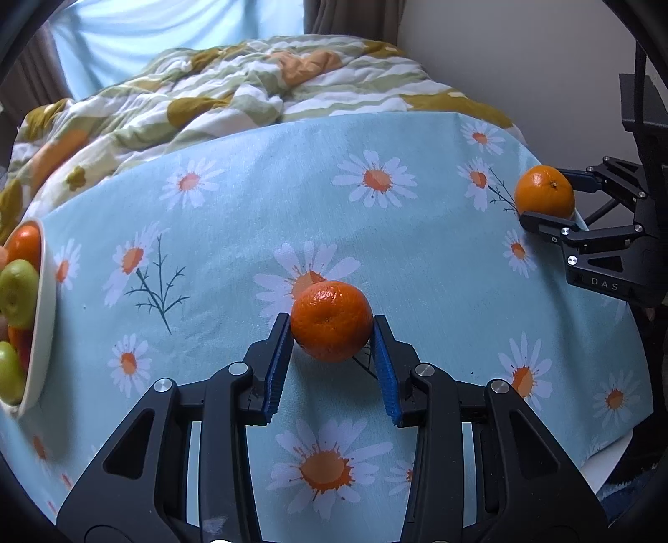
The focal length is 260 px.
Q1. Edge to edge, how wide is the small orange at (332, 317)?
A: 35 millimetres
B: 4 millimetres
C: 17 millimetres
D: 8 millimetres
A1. A

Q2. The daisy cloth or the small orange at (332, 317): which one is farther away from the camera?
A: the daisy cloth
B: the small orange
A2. A

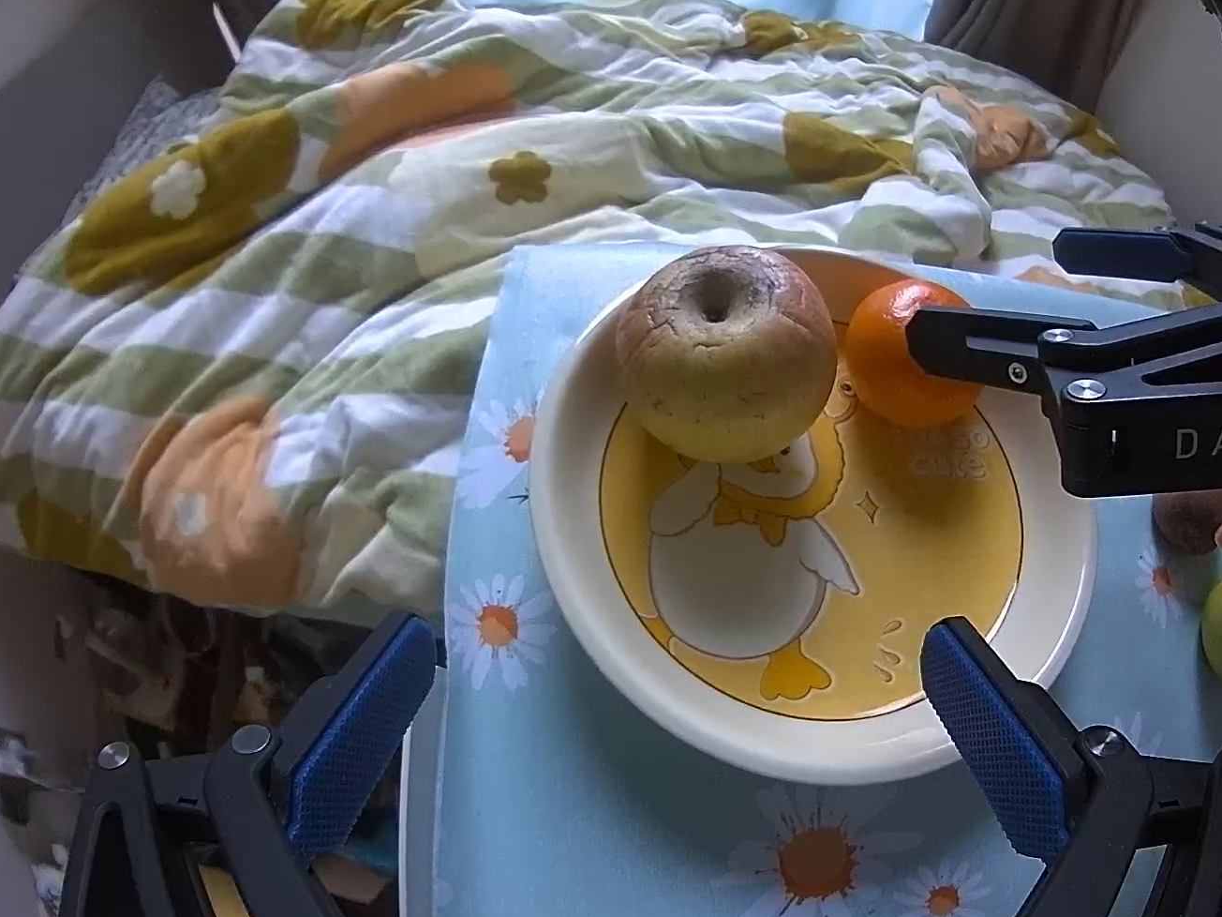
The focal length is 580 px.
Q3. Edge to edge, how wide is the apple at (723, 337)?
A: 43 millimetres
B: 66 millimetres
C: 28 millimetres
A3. B

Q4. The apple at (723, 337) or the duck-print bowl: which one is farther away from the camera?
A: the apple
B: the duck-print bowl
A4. B

